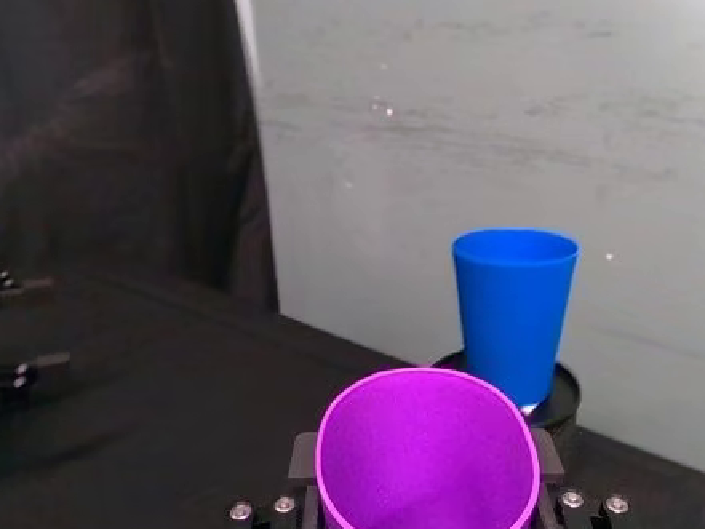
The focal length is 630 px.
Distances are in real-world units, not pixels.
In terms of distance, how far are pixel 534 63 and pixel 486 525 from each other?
627 mm

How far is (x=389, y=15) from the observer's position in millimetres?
819

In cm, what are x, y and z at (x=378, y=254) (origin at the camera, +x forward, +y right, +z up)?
(96.1, 4.0, 1.5)

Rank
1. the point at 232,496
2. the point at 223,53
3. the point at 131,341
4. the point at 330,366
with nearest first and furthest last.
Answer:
the point at 232,496, the point at 330,366, the point at 131,341, the point at 223,53

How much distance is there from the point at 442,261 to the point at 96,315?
44.4 centimetres

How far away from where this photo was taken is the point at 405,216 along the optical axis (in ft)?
2.945

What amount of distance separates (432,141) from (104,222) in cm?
48.8

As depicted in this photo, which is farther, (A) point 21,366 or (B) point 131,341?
(B) point 131,341

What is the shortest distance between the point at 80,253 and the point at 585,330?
0.698m

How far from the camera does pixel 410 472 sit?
173 mm

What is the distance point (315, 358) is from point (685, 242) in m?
0.394

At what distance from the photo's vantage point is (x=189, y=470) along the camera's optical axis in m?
0.440

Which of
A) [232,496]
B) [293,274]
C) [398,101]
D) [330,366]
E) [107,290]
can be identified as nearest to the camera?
[232,496]

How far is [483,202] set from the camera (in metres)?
0.796

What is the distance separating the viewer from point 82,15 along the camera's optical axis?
83.8 cm

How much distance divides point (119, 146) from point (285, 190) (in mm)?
281

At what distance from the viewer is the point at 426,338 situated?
3.075ft

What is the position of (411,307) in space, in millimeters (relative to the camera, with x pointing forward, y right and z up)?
(942, 89, -64)

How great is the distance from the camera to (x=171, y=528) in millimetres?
387

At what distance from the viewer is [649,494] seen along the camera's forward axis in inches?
15.49

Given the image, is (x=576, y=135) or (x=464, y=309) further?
(x=576, y=135)

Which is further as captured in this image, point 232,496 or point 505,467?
point 232,496

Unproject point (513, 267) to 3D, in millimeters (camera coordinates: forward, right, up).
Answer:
(289, 75, -1)
